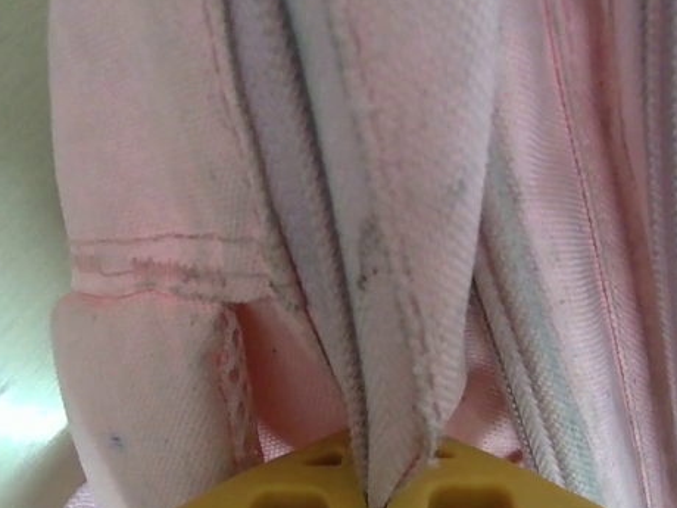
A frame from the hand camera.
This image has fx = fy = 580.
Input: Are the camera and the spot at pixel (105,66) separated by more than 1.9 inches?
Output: yes
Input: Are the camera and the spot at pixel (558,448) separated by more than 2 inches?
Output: yes
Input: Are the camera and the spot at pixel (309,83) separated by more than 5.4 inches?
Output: no
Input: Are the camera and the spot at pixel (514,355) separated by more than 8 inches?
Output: no
